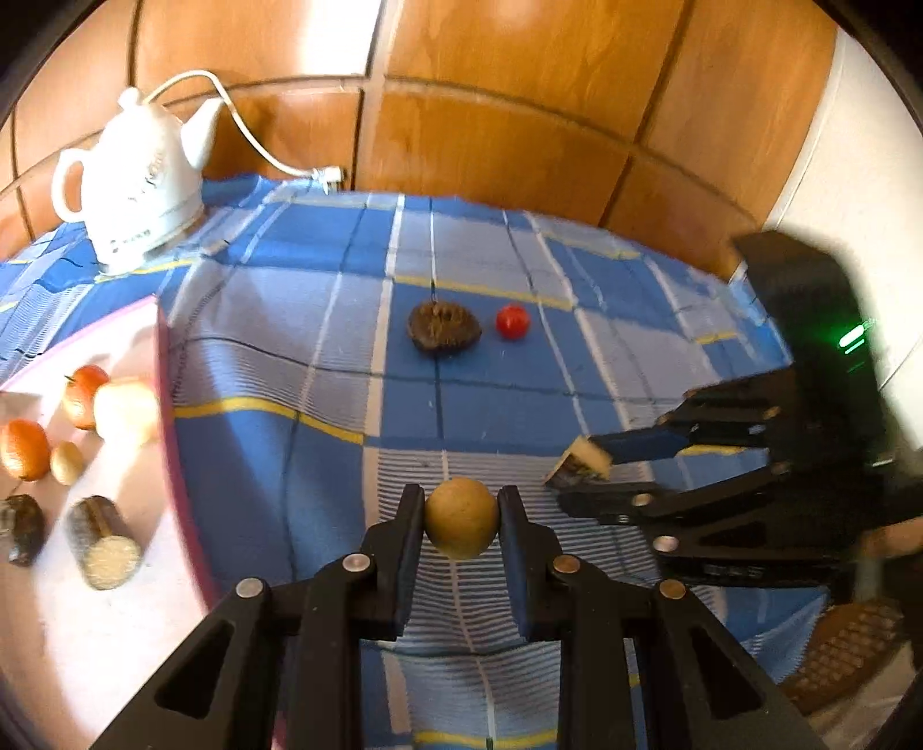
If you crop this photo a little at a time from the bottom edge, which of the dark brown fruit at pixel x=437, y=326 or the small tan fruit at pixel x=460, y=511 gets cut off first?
the small tan fruit
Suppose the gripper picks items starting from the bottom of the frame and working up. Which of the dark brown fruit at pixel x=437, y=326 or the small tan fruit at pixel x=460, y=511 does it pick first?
the small tan fruit
